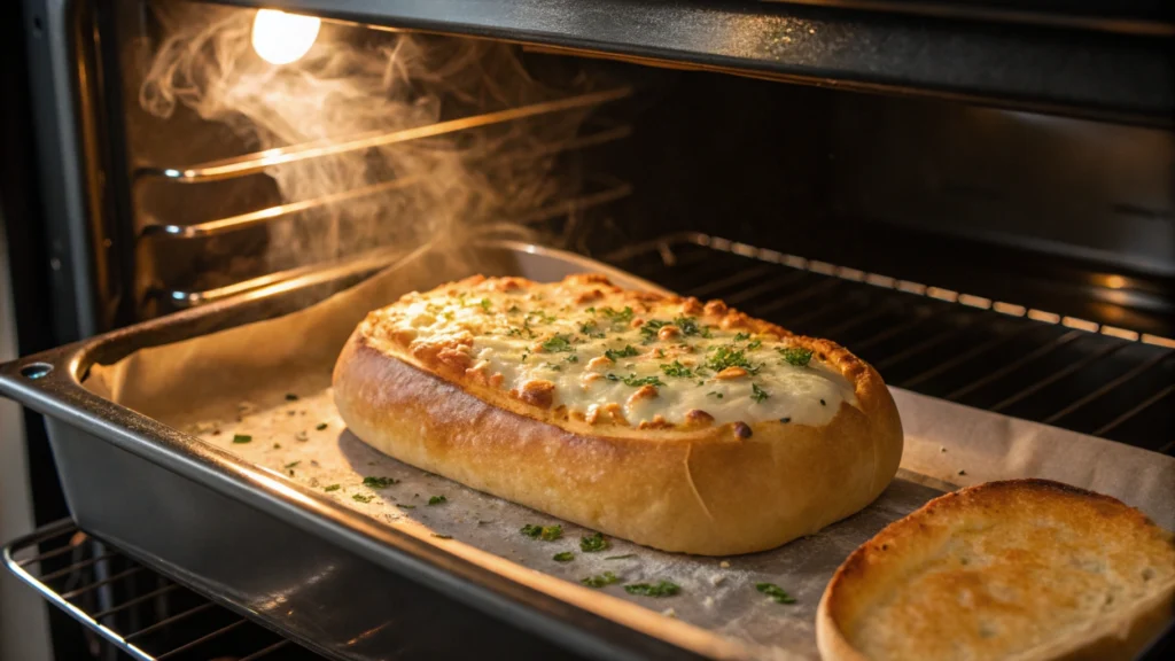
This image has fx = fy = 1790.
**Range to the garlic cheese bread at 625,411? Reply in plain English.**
The camera is 678mm from the garlic cheese bread at 625,411.

